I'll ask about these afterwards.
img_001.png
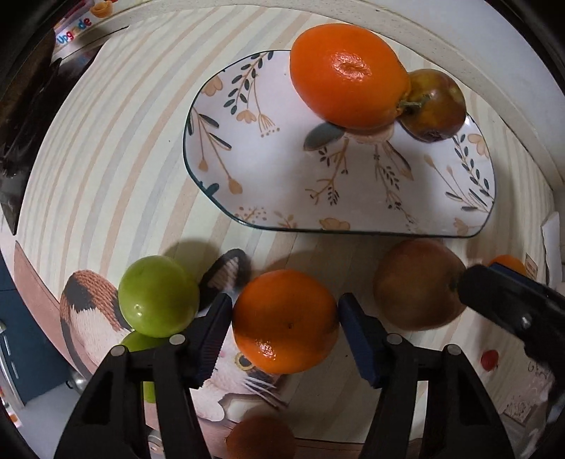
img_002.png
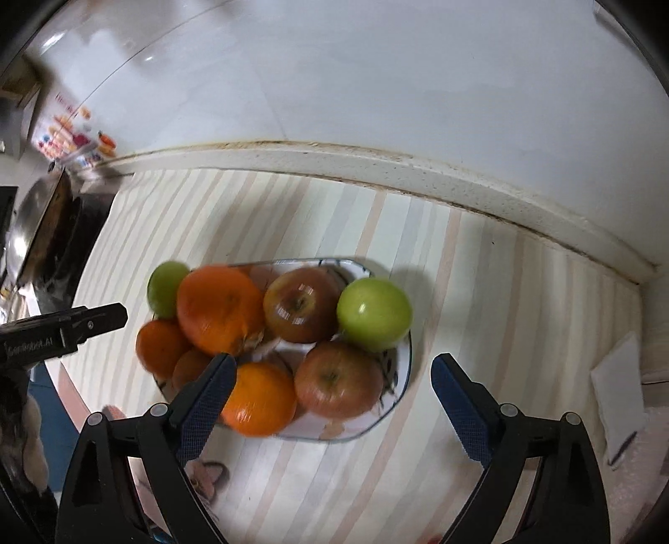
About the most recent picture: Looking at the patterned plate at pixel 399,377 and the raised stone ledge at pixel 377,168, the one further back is the raised stone ledge.
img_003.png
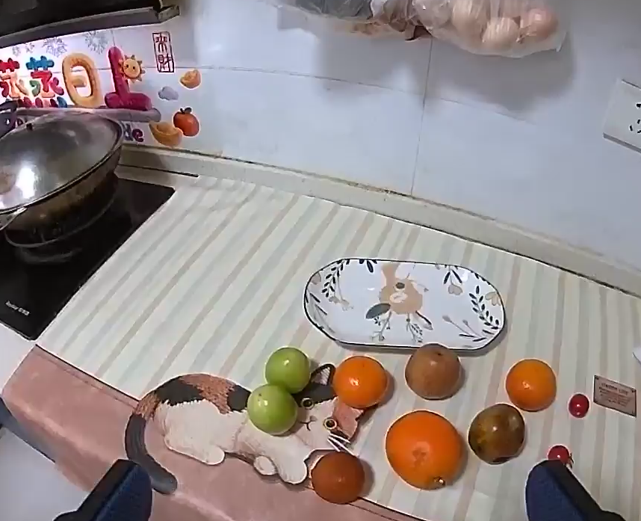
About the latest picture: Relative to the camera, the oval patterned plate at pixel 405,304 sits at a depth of 0.635 m.
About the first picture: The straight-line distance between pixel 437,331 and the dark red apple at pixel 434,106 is 0.188 m.
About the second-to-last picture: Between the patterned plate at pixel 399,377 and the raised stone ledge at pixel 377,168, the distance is 0.208 m.
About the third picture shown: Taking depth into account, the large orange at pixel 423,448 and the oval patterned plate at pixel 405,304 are 0.252 m apart.
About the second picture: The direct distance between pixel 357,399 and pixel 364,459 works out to 0.093 m.
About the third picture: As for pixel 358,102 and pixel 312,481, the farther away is pixel 358,102.
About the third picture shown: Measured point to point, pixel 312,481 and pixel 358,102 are 0.549 m apart.
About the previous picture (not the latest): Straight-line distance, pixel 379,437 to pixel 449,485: 0.090 m.
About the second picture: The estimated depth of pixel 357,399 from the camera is 0.157 m.
